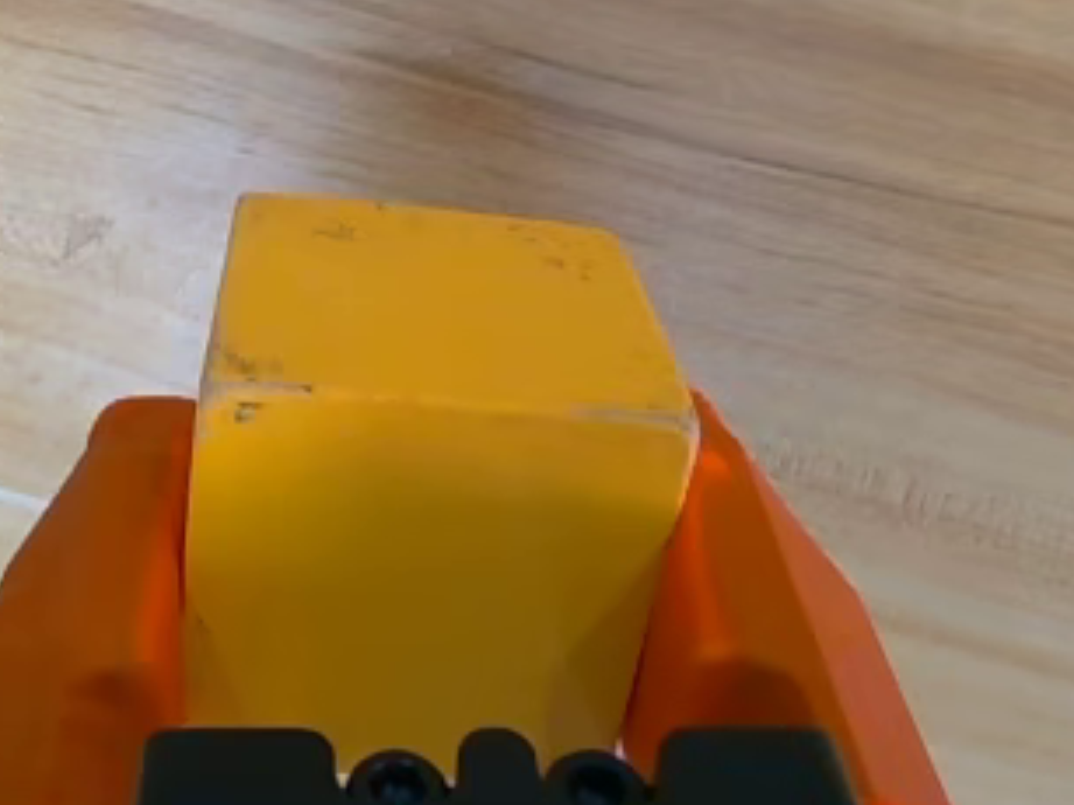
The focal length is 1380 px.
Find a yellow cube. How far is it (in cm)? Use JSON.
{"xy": [446, 449], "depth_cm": 11.9}
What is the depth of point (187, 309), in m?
0.25
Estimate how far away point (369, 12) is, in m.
0.23
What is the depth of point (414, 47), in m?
0.23
